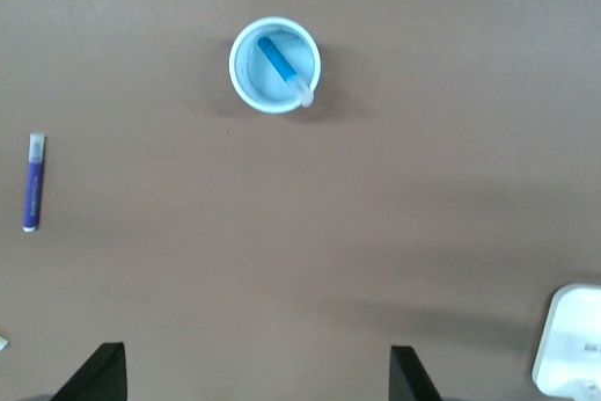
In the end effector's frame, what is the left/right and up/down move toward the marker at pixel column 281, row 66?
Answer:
0.3 centimeters right; 15.9 centimeters up
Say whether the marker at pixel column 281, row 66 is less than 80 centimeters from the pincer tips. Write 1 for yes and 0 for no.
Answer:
1
